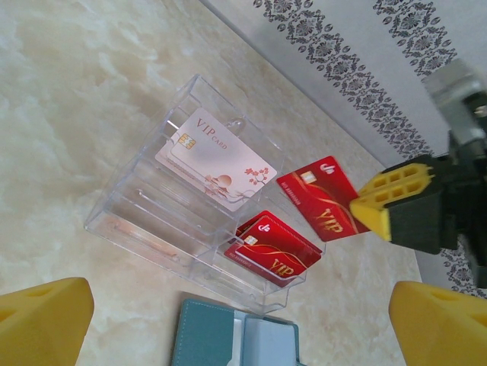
<question>Before I do anything, I need to know how wide the pale credit card at (215,156) is.</question>
<answer>2.2 in</answer>
